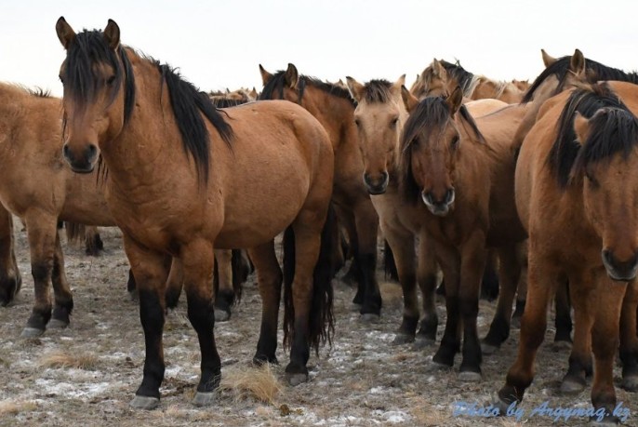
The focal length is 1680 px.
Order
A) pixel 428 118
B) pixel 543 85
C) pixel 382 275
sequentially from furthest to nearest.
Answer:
pixel 382 275, pixel 543 85, pixel 428 118

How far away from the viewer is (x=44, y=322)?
50.5ft

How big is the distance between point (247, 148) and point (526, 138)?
208 centimetres

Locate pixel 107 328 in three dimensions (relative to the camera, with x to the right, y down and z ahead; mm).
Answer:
(-2013, 1097, 16000)

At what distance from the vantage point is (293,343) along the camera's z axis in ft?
42.1

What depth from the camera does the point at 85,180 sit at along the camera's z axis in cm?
1588

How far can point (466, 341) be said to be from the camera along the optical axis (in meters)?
12.7

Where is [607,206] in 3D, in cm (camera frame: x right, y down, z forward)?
(151, -4, 877)

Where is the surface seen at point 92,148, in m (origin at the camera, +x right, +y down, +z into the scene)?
(-1.27, -0.36, 9.41)

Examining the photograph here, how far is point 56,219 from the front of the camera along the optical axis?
15.6 metres

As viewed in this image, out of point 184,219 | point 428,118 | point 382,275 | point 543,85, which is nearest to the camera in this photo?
point 184,219

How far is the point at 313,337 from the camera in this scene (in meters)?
13.2

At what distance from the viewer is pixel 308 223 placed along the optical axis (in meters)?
13.1

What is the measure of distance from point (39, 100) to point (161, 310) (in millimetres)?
5611

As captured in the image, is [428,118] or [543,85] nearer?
[428,118]

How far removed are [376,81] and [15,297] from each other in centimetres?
546

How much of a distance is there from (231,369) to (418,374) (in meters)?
1.43

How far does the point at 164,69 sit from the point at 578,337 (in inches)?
133

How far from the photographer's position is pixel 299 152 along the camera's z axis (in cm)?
1297

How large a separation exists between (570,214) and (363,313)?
7401 mm

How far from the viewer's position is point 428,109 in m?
12.6

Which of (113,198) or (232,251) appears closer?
(113,198)

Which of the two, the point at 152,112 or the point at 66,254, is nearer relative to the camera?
the point at 152,112
